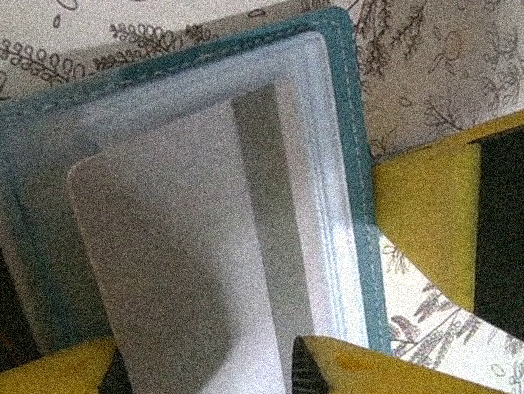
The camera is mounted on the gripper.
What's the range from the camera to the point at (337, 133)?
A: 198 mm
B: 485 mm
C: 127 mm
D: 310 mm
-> C
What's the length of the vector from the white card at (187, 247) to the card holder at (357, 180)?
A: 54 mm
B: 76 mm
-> A
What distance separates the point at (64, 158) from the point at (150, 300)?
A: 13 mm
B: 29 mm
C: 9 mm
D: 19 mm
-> B
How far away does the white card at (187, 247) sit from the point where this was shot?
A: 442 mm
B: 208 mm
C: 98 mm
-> C
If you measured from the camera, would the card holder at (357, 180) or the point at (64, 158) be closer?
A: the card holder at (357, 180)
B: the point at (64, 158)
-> B
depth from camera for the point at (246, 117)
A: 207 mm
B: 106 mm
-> B
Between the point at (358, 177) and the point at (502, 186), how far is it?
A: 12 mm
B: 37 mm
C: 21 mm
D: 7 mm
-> B
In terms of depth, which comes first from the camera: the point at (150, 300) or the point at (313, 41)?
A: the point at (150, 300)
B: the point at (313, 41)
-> A
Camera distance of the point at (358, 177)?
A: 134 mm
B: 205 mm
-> A
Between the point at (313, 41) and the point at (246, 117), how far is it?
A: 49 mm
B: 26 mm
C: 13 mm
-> B
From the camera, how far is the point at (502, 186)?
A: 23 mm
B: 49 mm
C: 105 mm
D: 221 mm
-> C
